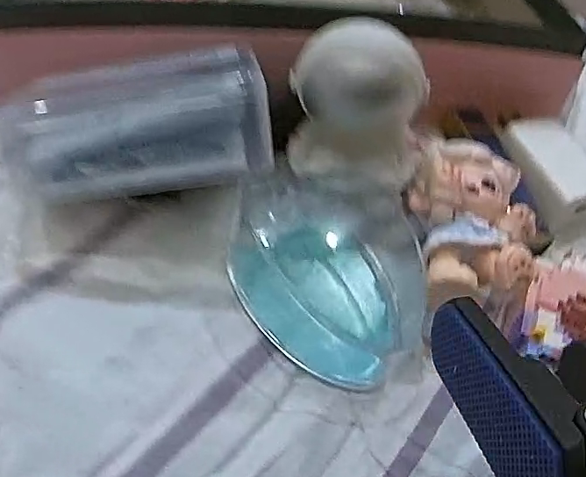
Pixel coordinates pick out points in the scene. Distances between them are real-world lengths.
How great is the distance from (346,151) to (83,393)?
0.123 meters

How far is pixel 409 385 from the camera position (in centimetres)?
17.1

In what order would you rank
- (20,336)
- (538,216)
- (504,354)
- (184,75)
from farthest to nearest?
(538,216), (184,75), (20,336), (504,354)

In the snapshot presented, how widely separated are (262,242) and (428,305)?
0.062m

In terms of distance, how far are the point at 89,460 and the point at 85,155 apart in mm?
95

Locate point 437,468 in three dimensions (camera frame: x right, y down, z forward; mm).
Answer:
(47, 72, 155)

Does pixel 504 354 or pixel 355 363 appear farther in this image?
pixel 355 363

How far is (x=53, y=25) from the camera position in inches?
6.87

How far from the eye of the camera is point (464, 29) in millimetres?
209

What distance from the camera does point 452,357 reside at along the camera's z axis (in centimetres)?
10.8

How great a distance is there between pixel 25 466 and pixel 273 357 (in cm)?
8.1

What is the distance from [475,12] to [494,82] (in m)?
0.111

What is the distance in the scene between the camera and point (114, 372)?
0.153 m

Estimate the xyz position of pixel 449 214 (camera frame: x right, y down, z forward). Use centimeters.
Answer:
(5.4, -0.7, 18.0)

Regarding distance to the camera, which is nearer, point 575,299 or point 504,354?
point 504,354

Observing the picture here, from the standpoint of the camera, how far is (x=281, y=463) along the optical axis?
0.148 metres

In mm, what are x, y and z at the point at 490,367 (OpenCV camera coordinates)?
(36, 24, 92)

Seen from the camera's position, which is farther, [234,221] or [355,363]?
[234,221]

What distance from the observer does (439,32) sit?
0.208 m

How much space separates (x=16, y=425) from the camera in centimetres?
13.5

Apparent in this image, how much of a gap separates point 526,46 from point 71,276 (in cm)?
21.4

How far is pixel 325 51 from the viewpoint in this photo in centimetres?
17.9

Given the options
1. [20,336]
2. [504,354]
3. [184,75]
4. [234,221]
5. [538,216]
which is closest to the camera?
[504,354]
